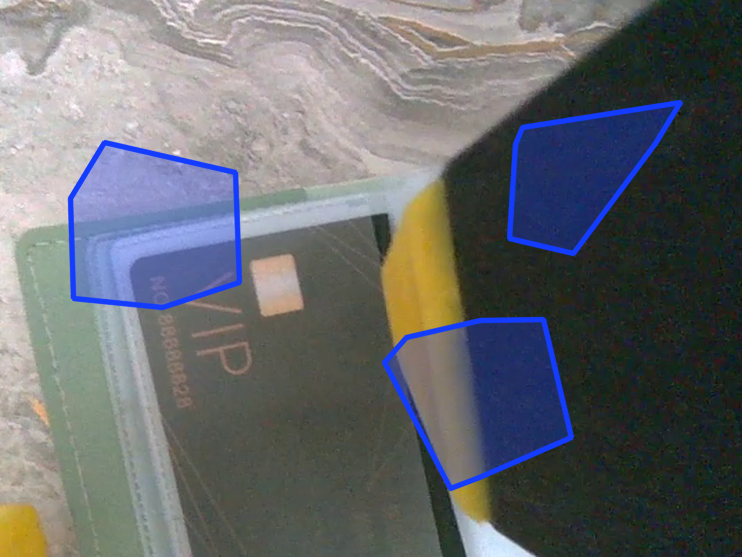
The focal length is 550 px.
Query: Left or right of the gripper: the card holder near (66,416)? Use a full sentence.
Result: Compared with the jaws, the card holder near (66,416) is off to the left.
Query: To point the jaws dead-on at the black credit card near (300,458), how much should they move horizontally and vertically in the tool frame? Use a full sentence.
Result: To point right at the black credit card near (300,458), I need to shift 0.1 inches to the left and 0.2 inches up.
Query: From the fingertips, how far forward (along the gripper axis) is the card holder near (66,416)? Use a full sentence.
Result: The fingertips would come level with the card holder near (66,416) after a forward move of 0.8 inches.
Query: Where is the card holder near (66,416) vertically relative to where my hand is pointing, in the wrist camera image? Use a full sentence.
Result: From the hand camera's perspective, the card holder near (66,416) is offset from the gripper centerline by 0.4 inches up.
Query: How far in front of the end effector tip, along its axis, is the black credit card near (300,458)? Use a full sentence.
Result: Along where the gripper points, the separation between its tips and the black credit card near (300,458) is 0.6 inches.
